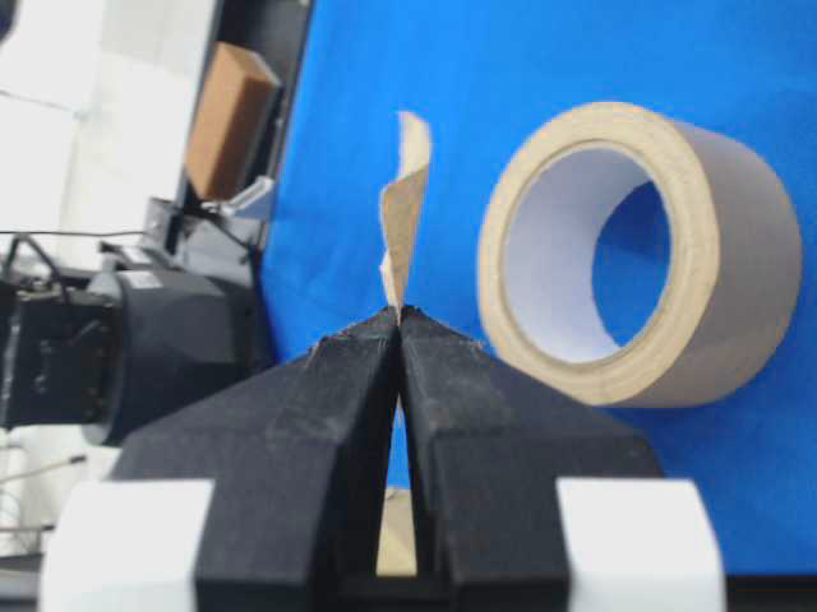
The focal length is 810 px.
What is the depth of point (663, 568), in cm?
6.2
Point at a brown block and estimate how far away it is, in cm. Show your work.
Position in the image: (239, 89)
Edge pixels: (206, 199), (252, 52)
Span in the image = sqrt((252 - 206)^2 + (199 - 52)^2) = 154 px
Actual span ≈ 11.7 cm
Depth = focal length * actual span / span in the image = 810 * 11.7 / 154 = 61.5 cm
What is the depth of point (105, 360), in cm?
54.7
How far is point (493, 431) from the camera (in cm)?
7.8
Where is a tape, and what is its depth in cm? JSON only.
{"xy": [719, 321], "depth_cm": 24.5}
